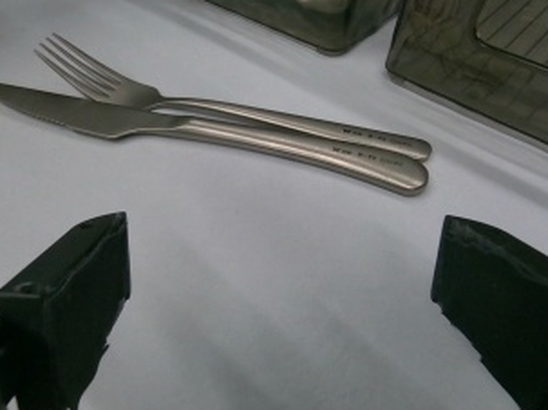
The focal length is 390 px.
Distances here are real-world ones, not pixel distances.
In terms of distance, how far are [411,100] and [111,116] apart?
0.145 meters

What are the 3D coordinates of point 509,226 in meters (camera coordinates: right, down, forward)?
(0.085, 0.008, 0.150)

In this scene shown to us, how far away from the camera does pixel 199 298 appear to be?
0.132 metres

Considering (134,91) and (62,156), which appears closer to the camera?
(62,156)

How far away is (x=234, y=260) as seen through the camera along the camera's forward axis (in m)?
0.141

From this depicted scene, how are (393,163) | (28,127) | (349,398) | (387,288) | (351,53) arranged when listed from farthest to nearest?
(351,53) > (28,127) > (393,163) > (387,288) > (349,398)

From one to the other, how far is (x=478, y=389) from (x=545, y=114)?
113 millimetres

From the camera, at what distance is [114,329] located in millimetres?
125

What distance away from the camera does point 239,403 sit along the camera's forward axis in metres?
0.113

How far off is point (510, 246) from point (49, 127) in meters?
0.194

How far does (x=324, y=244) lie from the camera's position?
0.477ft

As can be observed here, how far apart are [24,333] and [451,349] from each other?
115 mm

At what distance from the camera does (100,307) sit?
0.242ft

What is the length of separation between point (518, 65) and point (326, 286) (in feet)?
0.380

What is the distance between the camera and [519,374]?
0.076 m

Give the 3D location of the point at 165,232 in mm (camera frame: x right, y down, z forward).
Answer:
(-42, 10, 148)

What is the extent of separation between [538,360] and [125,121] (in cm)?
17.2

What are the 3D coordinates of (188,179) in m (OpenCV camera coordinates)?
(-0.036, -0.011, 0.164)

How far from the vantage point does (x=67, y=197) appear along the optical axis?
0.520ft

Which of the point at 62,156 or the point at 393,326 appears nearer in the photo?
the point at 393,326

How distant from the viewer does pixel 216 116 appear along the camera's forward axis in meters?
0.186

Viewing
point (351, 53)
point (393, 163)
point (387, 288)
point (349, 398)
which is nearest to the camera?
point (349, 398)

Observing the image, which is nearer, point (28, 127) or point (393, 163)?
point (393, 163)
